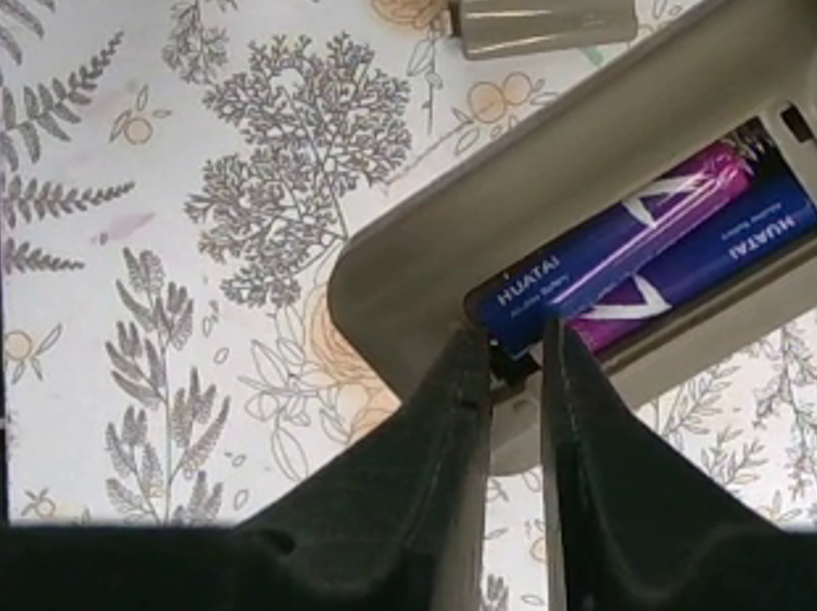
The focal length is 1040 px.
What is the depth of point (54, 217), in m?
0.30
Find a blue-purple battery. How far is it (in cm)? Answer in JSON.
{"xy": [604, 254], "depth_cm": 14.9}
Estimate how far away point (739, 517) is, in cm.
8.1
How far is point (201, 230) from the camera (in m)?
0.31
